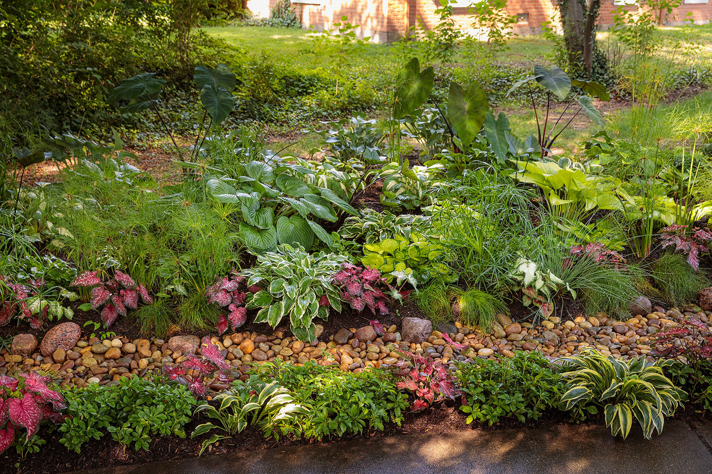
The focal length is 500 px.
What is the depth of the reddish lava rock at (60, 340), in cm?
258.8
